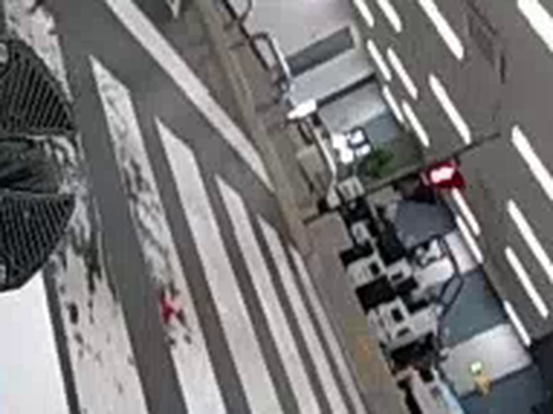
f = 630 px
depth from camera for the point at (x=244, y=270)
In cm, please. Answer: I'd estimate 429.7 cm.
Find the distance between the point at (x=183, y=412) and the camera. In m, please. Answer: It's about 2.456 m away.
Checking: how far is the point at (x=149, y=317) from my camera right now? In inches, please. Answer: Close to 100.5 in.
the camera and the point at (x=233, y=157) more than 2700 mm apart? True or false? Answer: true
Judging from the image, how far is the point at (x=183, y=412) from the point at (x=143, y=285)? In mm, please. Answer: Best guess: 529 mm.
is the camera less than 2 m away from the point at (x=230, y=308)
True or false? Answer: false
